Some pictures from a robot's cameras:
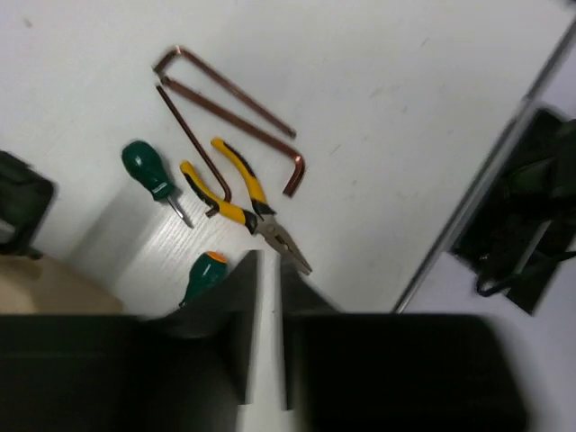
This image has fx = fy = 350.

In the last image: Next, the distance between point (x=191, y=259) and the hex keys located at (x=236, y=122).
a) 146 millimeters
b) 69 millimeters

a

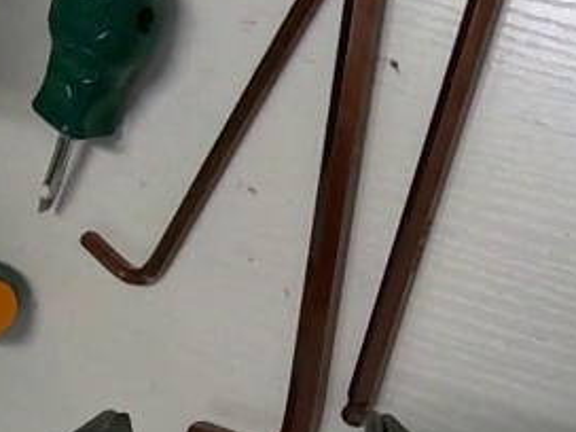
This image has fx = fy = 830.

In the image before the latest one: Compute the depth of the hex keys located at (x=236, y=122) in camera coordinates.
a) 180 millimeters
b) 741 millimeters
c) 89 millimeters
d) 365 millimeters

d

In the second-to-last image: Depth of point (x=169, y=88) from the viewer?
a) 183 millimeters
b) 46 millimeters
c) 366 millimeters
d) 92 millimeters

c

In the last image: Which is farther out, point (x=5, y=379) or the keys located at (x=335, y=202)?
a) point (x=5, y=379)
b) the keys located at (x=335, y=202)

a

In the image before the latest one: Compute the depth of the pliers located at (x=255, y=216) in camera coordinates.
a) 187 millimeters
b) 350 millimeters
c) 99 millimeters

b

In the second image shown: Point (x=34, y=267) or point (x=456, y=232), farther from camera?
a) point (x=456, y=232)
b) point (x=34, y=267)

b

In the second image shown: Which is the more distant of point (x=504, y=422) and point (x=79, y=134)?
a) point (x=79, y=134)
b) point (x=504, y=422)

a

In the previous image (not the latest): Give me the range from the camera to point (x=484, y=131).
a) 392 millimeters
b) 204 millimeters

a

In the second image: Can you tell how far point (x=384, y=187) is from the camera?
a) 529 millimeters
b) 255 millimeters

b

